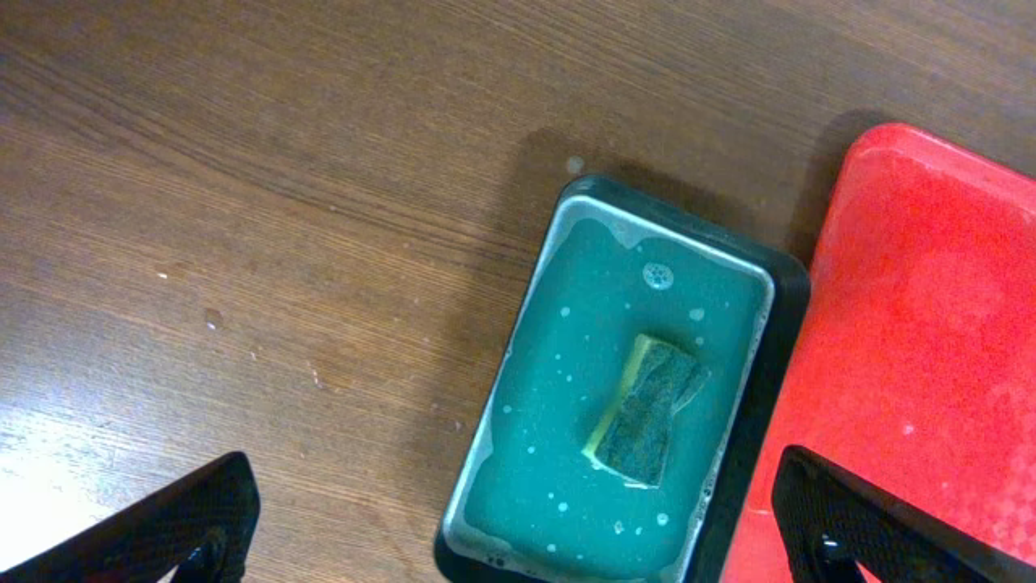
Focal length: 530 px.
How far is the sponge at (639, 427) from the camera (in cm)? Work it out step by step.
True size ≈ 9.5 cm
Opposite edges: (618, 473), (677, 348)
Size in the image = sqrt((677 - 618)^2 + (473 - 348)^2) = 138 px
Depth = focal length * true size / size in the image = 530 * 9.5 / 138 = 36.5 cm
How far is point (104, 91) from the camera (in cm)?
33.6
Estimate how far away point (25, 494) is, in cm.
32.0
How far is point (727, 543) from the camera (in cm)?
36.3
